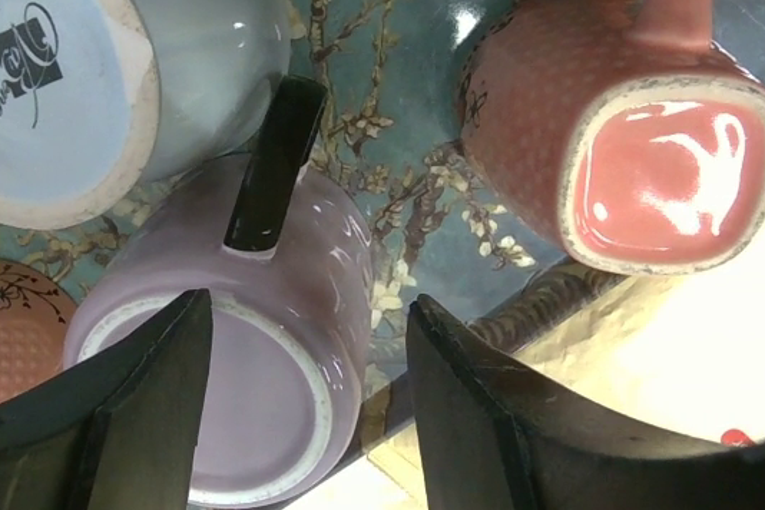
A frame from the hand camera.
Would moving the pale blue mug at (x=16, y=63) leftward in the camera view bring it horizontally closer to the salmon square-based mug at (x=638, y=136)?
no
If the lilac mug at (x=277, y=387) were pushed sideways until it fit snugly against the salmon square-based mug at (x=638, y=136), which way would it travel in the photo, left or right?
right
